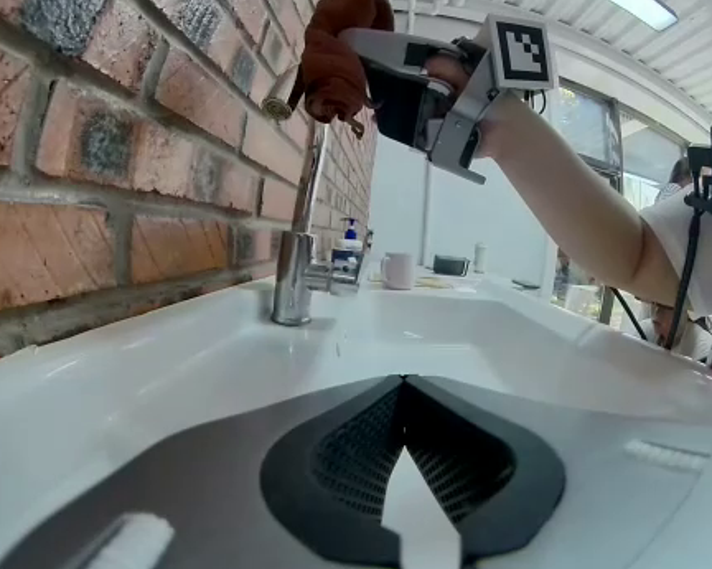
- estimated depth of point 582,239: 18 centimeters
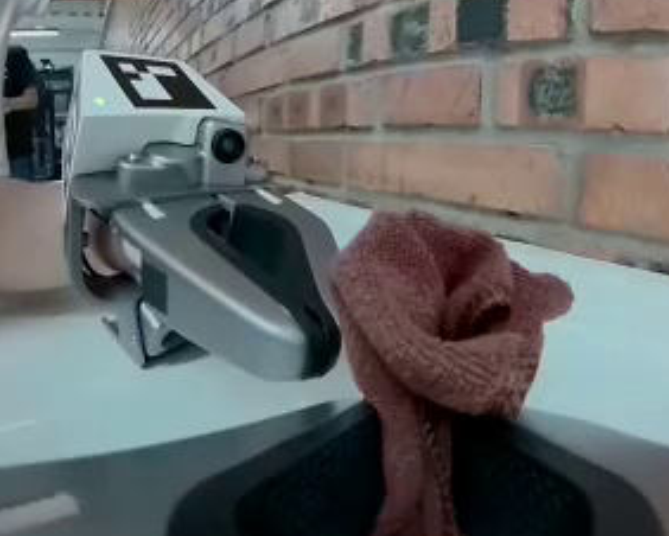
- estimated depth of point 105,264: 19 centimeters
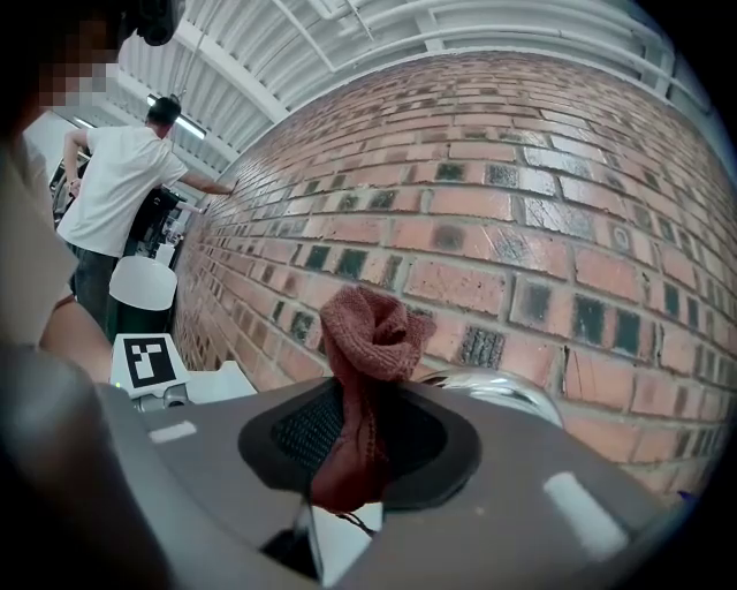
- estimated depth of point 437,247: 21 centimeters
